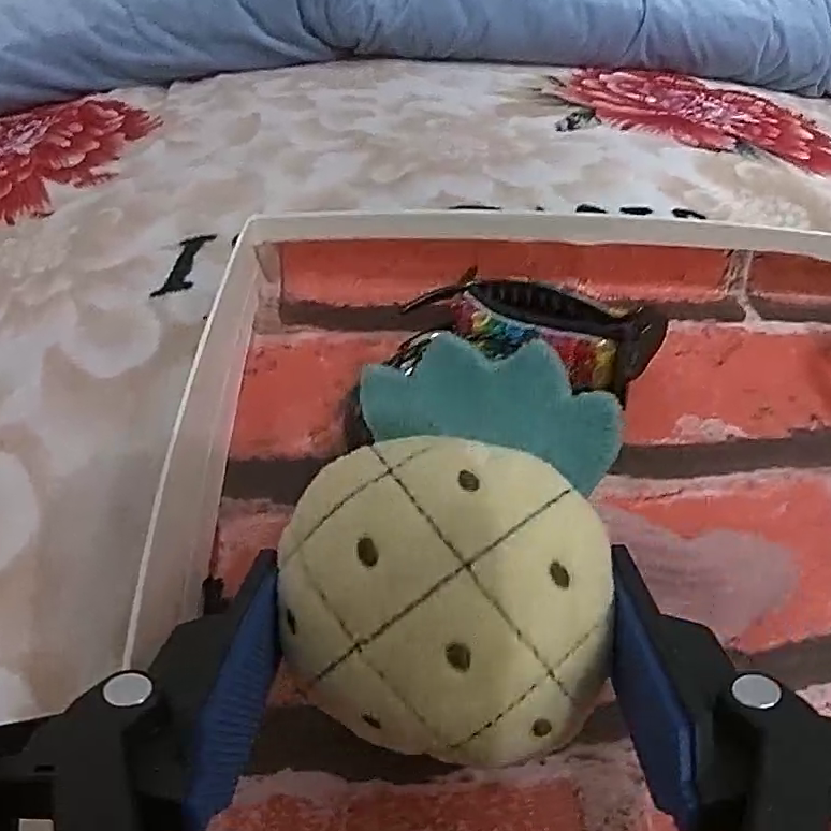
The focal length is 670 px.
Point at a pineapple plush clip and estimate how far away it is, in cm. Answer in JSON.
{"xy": [448, 556], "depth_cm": 9.6}
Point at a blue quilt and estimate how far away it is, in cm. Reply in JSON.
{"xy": [824, 18], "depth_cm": 56.4}
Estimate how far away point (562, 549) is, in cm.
9.9
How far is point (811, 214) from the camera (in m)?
0.340
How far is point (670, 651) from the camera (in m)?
0.083
